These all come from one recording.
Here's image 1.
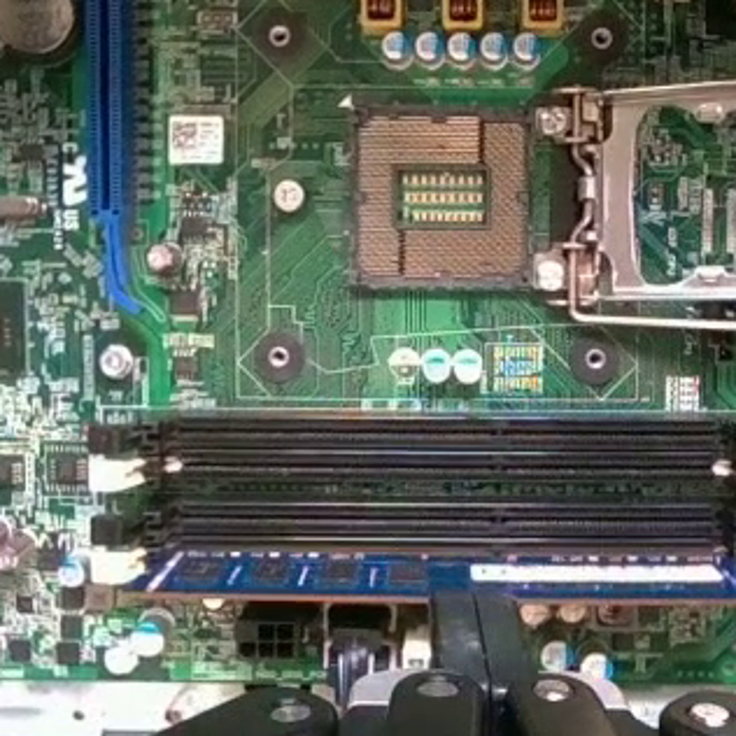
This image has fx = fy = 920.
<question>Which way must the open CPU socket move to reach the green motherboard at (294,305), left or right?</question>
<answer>Left</answer>
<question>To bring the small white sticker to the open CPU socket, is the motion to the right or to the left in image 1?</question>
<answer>Right</answer>
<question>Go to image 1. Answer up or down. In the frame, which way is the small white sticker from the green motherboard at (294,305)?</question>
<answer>Up</answer>
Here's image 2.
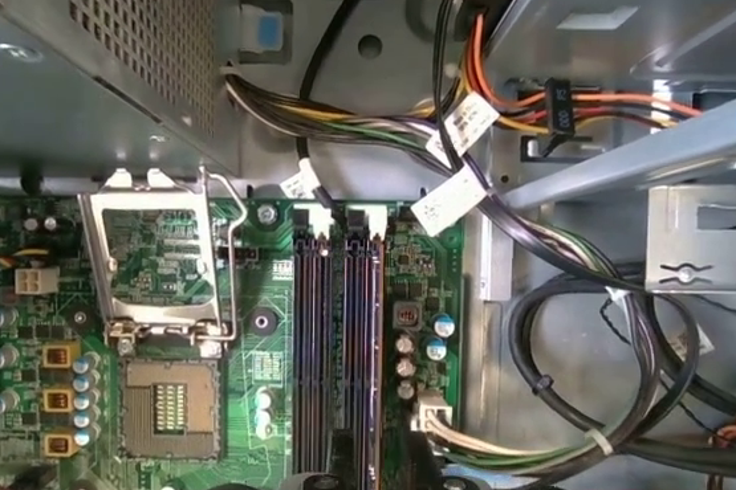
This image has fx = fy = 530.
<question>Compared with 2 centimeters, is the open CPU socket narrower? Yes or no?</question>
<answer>No</answer>
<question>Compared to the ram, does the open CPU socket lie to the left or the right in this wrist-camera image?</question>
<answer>Left</answer>
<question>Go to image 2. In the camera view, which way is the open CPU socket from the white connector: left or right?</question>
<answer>Left</answer>
